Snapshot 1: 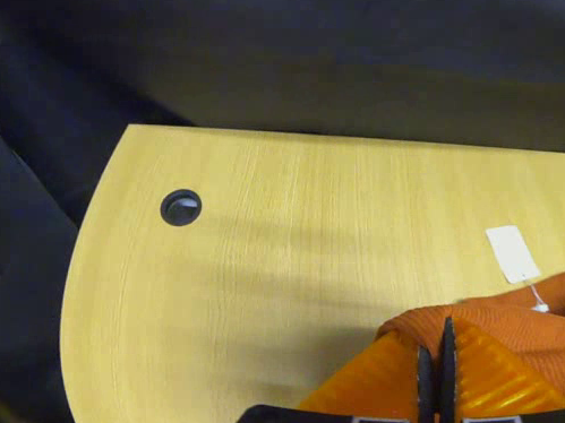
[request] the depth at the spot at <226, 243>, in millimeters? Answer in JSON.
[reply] {"estimate_mm": 420}
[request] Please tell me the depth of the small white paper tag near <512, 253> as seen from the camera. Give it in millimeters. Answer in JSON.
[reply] {"estimate_mm": 361}
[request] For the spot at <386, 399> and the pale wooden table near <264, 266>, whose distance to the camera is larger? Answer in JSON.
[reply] {"estimate": "pale wooden table near <264, 266>"}
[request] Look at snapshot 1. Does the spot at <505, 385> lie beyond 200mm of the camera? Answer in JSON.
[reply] {"estimate": false}
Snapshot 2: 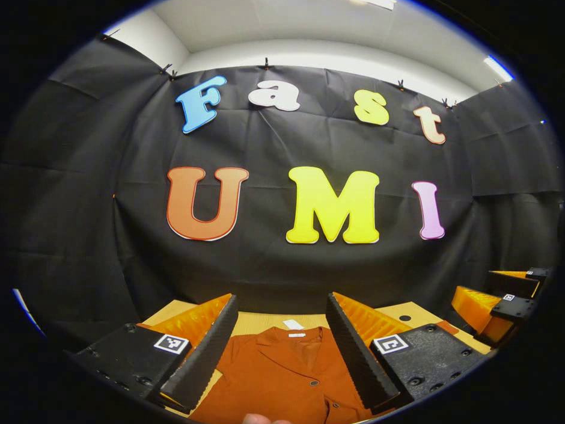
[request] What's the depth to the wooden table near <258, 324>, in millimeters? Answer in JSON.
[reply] {"estimate_mm": 581}
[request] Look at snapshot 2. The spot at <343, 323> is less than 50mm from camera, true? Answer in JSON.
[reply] {"estimate": false}
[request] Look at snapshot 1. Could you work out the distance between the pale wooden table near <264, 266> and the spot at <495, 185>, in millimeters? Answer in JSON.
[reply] {"estimate_mm": 325}
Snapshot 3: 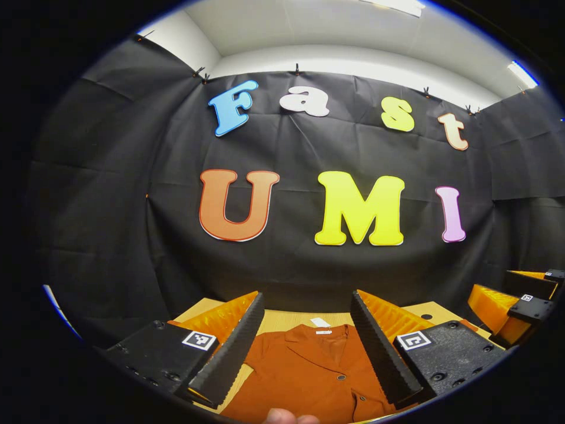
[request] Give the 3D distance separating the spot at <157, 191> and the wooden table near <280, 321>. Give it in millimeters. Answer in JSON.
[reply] {"estimate_mm": 811}
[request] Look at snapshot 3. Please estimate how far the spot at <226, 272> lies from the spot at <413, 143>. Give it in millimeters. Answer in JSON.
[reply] {"estimate_mm": 1003}
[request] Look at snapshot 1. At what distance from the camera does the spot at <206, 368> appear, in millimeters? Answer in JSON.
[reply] {"estimate_mm": 334}
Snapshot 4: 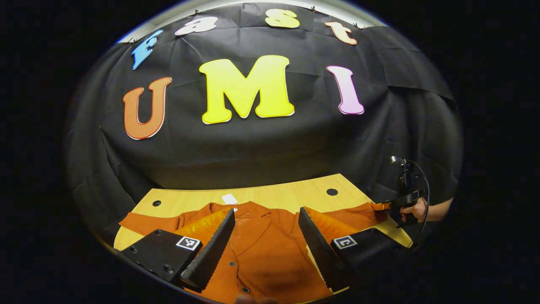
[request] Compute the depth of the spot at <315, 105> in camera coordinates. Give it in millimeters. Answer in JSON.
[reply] {"estimate_mm": 482}
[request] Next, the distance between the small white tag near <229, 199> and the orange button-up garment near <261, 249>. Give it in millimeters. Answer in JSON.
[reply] {"estimate_mm": 301}
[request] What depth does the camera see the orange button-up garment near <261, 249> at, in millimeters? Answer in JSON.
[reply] {"estimate_mm": 288}
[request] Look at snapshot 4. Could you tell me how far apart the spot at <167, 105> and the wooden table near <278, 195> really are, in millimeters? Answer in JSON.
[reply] {"estimate_mm": 641}
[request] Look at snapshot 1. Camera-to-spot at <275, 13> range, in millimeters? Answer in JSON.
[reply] {"estimate_mm": 331}
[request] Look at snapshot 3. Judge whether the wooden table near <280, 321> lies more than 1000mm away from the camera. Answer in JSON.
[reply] {"estimate": false}
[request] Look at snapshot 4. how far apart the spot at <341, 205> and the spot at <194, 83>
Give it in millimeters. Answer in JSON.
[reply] {"estimate_mm": 783}
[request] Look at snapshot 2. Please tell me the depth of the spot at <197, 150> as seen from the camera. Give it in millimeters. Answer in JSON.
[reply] {"estimate_mm": 672}
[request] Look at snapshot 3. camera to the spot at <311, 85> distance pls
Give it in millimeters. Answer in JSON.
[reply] {"estimate_mm": 738}
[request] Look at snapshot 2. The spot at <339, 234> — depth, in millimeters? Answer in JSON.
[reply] {"estimate_mm": 652}
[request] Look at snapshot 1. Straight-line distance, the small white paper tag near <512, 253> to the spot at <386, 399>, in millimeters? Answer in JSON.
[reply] {"estimate_mm": 366}
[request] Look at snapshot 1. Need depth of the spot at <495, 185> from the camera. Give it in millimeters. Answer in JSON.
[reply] {"estimate_mm": 426}
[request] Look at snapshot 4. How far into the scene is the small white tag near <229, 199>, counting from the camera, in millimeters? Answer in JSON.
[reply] {"estimate_mm": 537}
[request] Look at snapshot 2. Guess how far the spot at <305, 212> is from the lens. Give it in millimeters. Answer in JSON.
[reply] {"estimate_mm": 652}
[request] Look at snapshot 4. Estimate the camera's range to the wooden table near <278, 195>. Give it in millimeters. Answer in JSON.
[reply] {"estimate_mm": 551}
